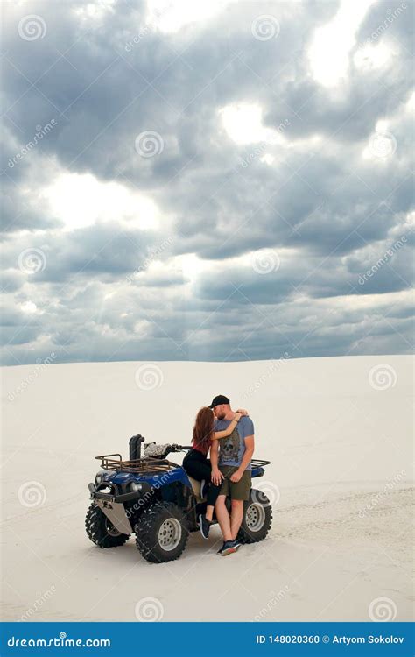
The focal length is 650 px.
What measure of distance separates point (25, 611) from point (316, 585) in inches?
110

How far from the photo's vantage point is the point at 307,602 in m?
5.95

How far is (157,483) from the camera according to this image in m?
7.07

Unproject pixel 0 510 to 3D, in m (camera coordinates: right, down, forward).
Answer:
(-3.34, 2.93, 10.41)

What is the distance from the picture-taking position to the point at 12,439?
17297mm

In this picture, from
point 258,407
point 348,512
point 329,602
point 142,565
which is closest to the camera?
point 329,602

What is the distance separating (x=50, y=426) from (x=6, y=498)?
7511 mm

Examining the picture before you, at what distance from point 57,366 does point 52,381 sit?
5098 millimetres

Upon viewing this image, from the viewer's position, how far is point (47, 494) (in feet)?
38.3

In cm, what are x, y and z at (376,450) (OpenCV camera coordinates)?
(379, 275, 1455)

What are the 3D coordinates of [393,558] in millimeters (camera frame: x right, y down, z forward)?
(2088, 2579, 7254)

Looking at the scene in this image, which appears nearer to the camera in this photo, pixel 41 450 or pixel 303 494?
pixel 303 494

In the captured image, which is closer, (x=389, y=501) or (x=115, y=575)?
(x=115, y=575)

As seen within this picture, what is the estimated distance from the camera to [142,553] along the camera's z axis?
276 inches

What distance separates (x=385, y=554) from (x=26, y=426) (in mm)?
13618

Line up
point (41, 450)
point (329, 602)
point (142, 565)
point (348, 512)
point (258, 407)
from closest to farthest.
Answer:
point (329, 602)
point (142, 565)
point (348, 512)
point (41, 450)
point (258, 407)

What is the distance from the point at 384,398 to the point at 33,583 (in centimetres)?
1644

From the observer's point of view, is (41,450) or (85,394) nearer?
(41,450)

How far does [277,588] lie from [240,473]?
1415 millimetres

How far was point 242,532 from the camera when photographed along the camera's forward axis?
778 centimetres

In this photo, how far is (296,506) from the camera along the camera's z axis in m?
10.1

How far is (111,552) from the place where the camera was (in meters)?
7.73

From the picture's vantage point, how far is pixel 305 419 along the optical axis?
1820 cm
